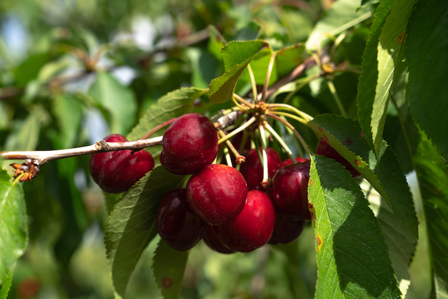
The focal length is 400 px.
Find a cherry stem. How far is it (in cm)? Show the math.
Location: (264, 158)
Endpoints: (261, 124), (266, 187)
Size in the image = sqrt((266 - 261)^2 + (187 - 124)^2) = 63 px
True size: about 2.6 cm
Depth = focal length * true size / size in the image = 400 * 2.6 / 63 = 16.5 cm
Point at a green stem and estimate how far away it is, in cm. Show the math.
Location: (279, 140)
Endpoints: (264, 121), (295, 160)
Size in the image = sqrt((295 - 264)^2 + (160 - 121)^2) = 50 px
True size: about 2.1 cm
Depth = focal length * true size / size in the image = 400 * 2.1 / 50 = 16.8 cm
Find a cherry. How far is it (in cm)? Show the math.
Location: (119, 167)
Endpoints: (90, 174), (153, 159)
Size in the image = sqrt((153 - 90)^2 + (174 - 159)^2) = 65 px
True size: about 2.6 cm
Depth = focal length * true size / size in the image = 400 * 2.6 / 65 = 16.0 cm
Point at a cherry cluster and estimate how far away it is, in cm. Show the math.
Location: (218, 189)
Endpoints: (90, 162), (307, 207)
Size in the image = sqrt((307 - 90)^2 + (207 - 162)^2) = 222 px
True size: about 8.5 cm
Depth = focal length * true size / size in the image = 400 * 8.5 / 222 = 15.3 cm
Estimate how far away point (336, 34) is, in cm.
23.7
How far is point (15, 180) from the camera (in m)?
0.145
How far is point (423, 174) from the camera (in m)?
0.190
